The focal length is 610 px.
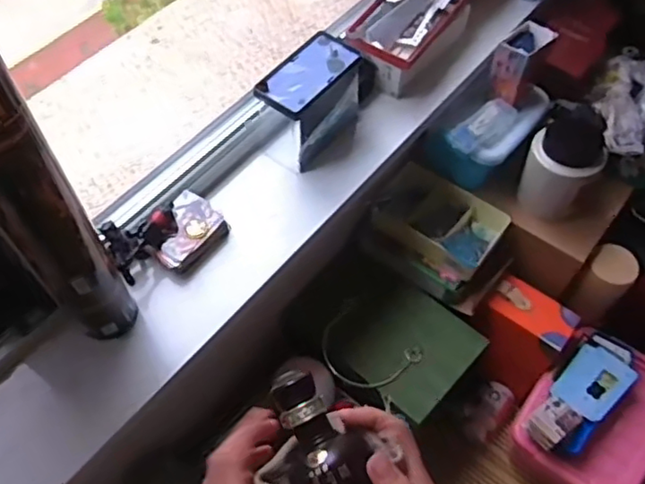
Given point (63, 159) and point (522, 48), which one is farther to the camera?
point (522, 48)

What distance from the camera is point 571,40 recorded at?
1.014m

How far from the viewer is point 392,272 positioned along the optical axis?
3.254 feet

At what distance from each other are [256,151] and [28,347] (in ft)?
1.228

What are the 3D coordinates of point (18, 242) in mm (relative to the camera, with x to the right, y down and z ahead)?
(-264, 0, 527)

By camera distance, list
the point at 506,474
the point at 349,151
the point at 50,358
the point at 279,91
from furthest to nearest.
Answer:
1. the point at 506,474
2. the point at 349,151
3. the point at 279,91
4. the point at 50,358

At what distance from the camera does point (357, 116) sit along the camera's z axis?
87.8 centimetres

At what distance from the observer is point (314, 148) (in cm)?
81.9

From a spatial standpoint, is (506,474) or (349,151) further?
(506,474)

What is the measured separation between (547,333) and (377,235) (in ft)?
1.017

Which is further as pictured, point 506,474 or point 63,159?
point 506,474

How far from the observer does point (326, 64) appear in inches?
30.57

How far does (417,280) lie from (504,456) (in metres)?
0.368

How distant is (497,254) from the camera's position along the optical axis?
1.028 metres

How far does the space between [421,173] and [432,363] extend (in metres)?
0.313

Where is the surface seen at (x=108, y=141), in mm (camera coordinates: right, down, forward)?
(-295, -139, 845)

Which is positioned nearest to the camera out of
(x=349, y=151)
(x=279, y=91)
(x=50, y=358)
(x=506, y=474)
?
(x=50, y=358)

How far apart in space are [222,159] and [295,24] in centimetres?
30.8

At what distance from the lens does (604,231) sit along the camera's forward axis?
1.000 m

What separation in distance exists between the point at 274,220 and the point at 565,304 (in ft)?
1.743

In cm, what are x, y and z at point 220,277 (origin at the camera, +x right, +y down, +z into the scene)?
(-12.6, 4.4, 75.5)

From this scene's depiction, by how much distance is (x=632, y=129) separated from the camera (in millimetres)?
955

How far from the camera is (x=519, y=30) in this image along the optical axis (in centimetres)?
94.4
